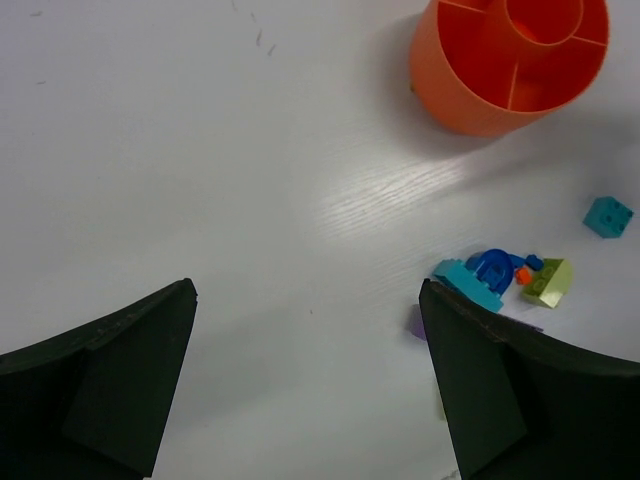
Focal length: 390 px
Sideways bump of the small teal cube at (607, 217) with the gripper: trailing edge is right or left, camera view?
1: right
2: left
2
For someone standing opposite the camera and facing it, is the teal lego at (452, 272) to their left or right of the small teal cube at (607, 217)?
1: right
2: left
1
